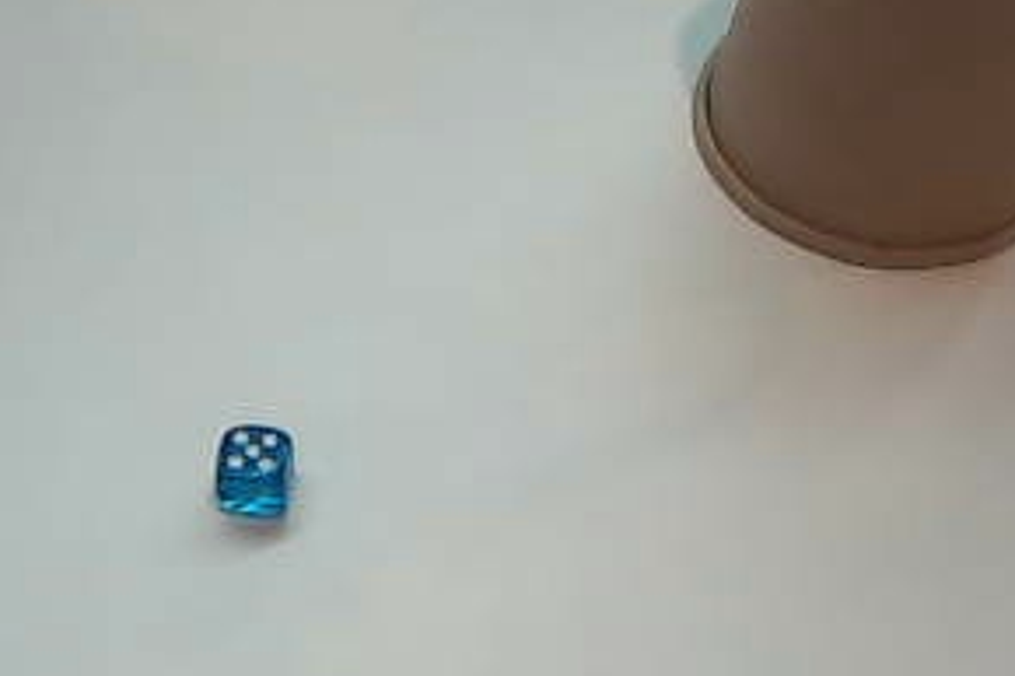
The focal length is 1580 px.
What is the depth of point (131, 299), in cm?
28.7
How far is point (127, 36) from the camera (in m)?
0.324
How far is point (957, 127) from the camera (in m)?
0.273
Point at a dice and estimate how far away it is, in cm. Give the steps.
Location: (257, 450)
Opposite edges: (253, 425), (253, 516)
Apparent span = 516 − 425 = 91 px
Actual span ≈ 1.5 cm
Distance from the camera = focal length × actual span ÷ apparent span = 1580 × 1.5 ÷ 91 = 26.0 cm
